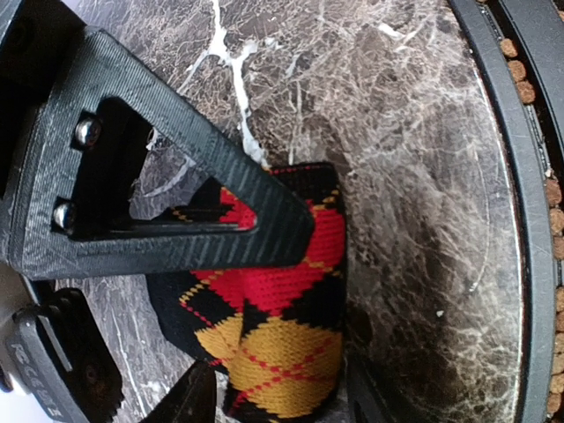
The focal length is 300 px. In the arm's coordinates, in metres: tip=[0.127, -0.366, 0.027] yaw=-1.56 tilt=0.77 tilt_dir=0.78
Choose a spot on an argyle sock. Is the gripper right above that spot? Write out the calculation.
Argyle sock: at (265, 325)
Going straight down, the gripper lands at: (281, 372)
Offset right in the picture ≈ 0.002 m
Offset up in the picture ≈ 0.021 m
Picture right, in the arm's axes = (cos(yaw), sin(yaw)) = (cos(-1.56), sin(-1.56)) = (0.011, -1.000)
Picture up, in the arm's axes = (-sin(yaw), cos(yaw)) = (1.000, 0.011)
Move = offset right * picture right + offset up * picture up = 0.002 * (0.011, -1.000) + 0.021 * (1.000, 0.011) = (0.021, -0.002) m
Target = tip + move = (0.127, -0.366) + (0.021, -0.002) = (0.148, -0.368) m
Distance to move = sqrt(0.021^2 + (-0.002)^2) = 0.021 m
Lined up (within 0.02 m)? 0.021 >= 0.02, so no
